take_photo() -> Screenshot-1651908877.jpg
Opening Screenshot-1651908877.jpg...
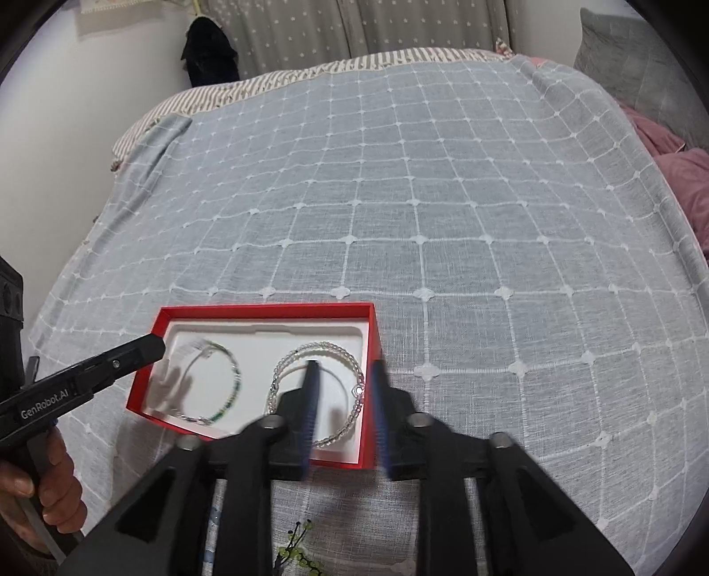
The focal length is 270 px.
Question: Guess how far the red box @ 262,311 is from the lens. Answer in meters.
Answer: 0.179 meters.

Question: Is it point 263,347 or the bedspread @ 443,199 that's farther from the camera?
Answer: The bedspread @ 443,199.

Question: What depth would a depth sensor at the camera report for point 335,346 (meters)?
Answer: 0.162 meters.

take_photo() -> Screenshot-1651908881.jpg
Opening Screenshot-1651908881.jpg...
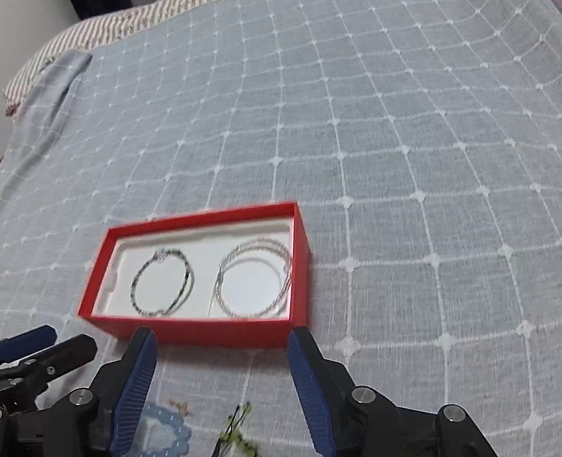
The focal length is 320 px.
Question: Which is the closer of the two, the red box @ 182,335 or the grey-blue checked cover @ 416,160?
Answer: The red box.

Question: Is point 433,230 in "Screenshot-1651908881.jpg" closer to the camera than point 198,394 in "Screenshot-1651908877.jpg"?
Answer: No.

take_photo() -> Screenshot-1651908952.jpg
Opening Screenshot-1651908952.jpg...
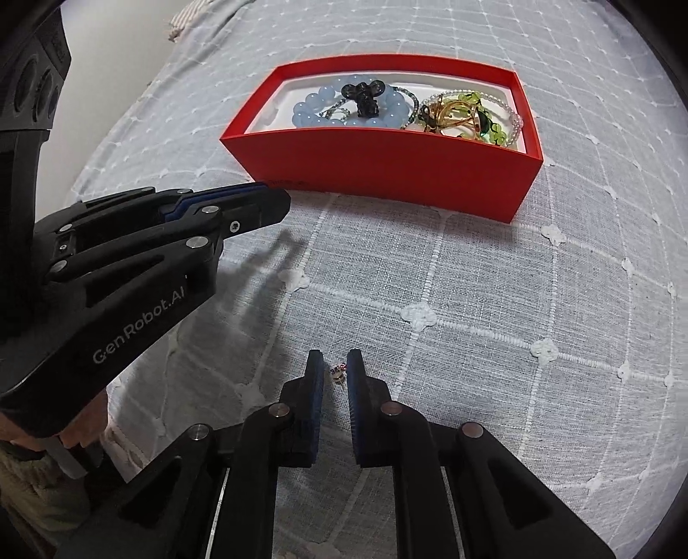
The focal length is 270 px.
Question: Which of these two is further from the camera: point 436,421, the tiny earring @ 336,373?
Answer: The tiny earring @ 336,373.

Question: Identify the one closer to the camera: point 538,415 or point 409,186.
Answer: Point 538,415.

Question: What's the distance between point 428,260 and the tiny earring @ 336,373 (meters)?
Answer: 0.077 meters.

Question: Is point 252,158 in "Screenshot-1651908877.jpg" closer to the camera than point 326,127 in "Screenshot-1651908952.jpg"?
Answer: No.

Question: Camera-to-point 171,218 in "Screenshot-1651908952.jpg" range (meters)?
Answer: 0.098 meters.

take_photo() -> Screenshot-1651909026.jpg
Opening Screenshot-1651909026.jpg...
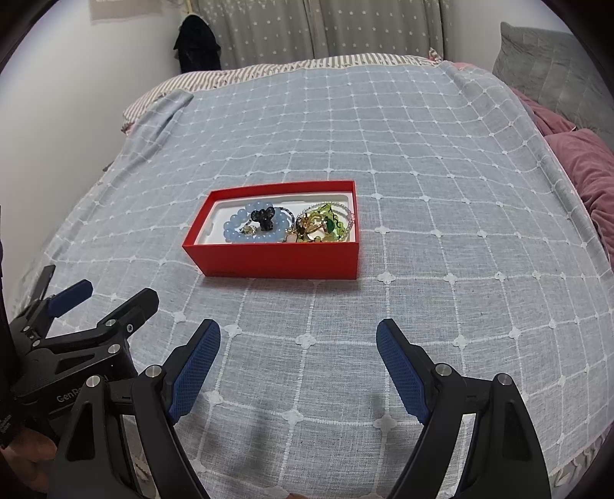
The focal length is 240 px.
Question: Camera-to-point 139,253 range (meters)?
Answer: 0.319 meters.

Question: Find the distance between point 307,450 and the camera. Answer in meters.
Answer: 0.137 meters.

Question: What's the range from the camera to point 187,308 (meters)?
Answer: 0.243 meters.

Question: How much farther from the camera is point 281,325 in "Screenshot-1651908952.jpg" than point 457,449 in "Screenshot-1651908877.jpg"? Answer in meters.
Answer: 0.082 meters.

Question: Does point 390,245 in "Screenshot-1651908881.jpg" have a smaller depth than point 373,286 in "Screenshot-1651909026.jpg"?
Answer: No.

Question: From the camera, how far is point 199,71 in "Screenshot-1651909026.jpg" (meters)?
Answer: 0.776 meters.

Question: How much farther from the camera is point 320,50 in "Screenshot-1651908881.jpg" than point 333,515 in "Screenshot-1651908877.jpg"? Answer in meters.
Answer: 0.408 meters.

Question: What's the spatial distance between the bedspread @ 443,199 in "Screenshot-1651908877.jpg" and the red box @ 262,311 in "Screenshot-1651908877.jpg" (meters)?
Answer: 0.257 meters.

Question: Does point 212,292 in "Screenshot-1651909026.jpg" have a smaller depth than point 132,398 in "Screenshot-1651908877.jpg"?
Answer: No.

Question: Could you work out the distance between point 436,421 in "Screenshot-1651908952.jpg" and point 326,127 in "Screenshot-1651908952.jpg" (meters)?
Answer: 0.152 meters.

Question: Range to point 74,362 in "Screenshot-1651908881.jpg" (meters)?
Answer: 0.153 meters.

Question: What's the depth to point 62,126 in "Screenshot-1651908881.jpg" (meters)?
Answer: 0.694 meters.

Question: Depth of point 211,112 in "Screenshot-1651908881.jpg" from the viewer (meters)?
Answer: 0.490 meters.

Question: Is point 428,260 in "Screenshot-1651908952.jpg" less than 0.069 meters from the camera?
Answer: No.

